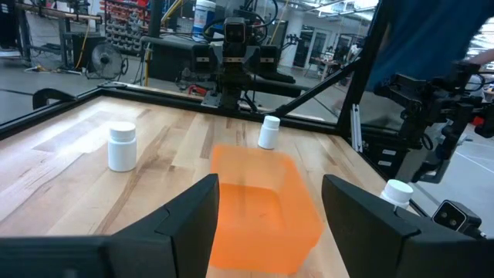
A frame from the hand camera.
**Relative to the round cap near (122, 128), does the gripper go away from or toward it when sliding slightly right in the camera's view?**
Away from.

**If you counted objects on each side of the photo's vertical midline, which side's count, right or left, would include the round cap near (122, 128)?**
Left.

